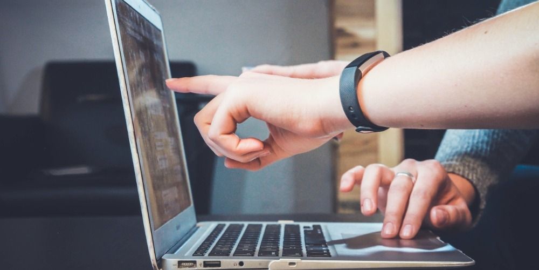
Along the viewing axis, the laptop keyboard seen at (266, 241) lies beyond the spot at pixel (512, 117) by 8.6 centimetres.
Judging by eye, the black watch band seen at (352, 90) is 45.6 centimetres from the camera.
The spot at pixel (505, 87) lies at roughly 39.9 centimetres from the camera.
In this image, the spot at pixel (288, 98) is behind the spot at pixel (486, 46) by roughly 7.3 centimetres.
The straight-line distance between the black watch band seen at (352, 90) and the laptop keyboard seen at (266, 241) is 14.3 centimetres.
